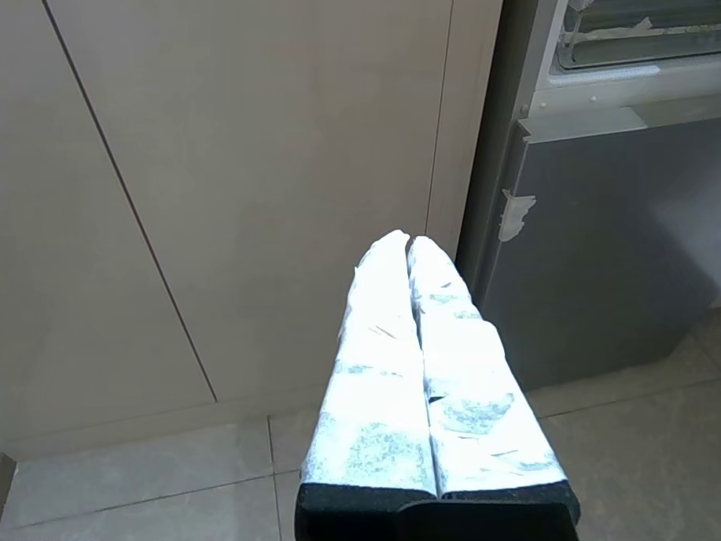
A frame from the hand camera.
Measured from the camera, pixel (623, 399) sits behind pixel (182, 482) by 7.0 inches.
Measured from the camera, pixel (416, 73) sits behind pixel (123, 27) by 5.0 inches.
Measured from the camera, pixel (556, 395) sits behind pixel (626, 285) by 10.4 inches.
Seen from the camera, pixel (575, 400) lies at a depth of 50.6 inches.
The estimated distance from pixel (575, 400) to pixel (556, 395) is 1.8 inches.
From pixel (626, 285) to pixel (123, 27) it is 37.7 inches.
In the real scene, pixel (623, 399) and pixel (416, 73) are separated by 40.3 inches, point to point.
